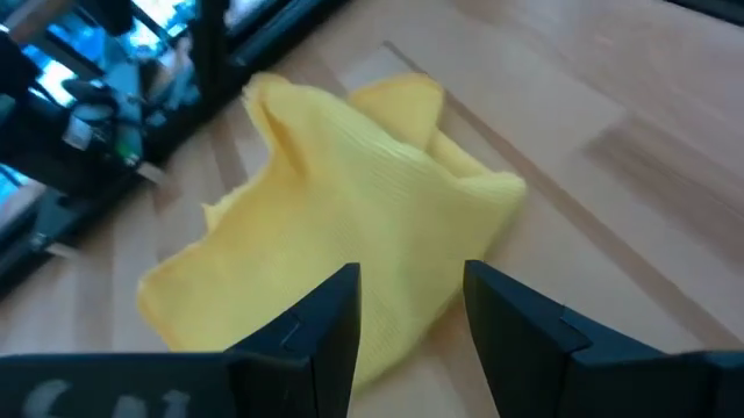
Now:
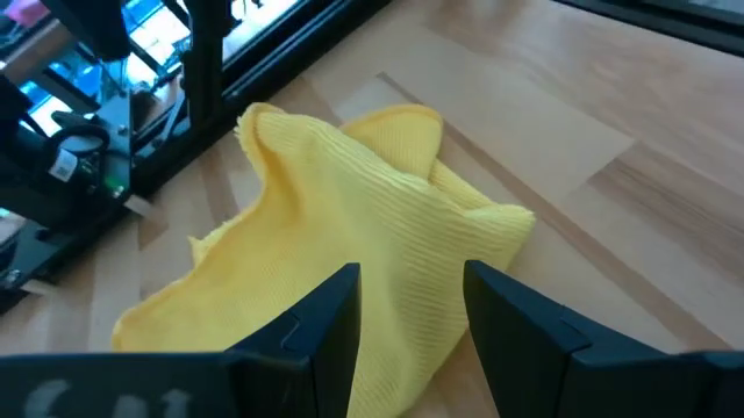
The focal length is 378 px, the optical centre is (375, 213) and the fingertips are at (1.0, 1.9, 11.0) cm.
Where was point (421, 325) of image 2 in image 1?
[420, 283]
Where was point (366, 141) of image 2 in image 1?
[369, 110]
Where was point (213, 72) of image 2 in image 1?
[219, 41]
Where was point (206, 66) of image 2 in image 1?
[212, 36]
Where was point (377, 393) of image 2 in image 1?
[378, 343]
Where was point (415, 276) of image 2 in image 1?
[414, 240]
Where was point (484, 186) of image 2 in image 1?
[480, 153]
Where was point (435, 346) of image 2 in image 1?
[431, 301]
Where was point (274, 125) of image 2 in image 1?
[282, 99]
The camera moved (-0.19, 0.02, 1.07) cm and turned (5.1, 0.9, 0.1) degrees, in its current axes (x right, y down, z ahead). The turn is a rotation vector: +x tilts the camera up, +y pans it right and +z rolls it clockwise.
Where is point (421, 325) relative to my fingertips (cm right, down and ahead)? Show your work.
Match in image 1: (420, 283)
Lens distortion: small
Corrected for the turn = (420, 283) rotated by (-5.1, -0.9, -0.1) degrees = (415, 318)
Shift in y = 318 − 325 = -7 px, too small to triangulate
Depth by eye ≈ 13.0 cm
Right of the camera = (x − centre x) × depth ÷ focal length = (421 − 375) × 13.0 ÷ 378 = 1.6 cm
Down from the camera = (y − centre y) × depth ÷ focal length = (325 − 213) × 13.0 ÷ 378 = 3.9 cm
Offset = (right, down, depth) − fingertips = (1.6, 3.9, 13.0) − (1.0, 1.9, 11.0) = (0.6, 2.0, 2.0) cm
Is that point where the fingertips would close? no
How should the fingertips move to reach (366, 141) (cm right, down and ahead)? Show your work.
Match in image 1: (369, 110)
Lens distortion: small
Corrected for the turn = (369, 110) rotated by (-5.1, -0.9, -0.1) degrees = (363, 145)
Shift in y = 145 − 141 = 4 px, too small to triangulate
Depth by eye ≈ 18.8 cm
Right of the camera = (x − centre x) × depth ÷ focal length = (366 − 375) × 18.8 ÷ 378 = -0.4 cm
Down from the camera = (y − centre y) × depth ÷ focal length = (141 − 213) × 18.8 ÷ 378 = -3.6 cm
Offset = (right, down, depth) − fingertips = (-0.4, -3.6, 18.8) − (1.0, 1.9, 11.0) = (-1.4, -5.5, 7.8) cm
Is that point where the fingertips would close? no
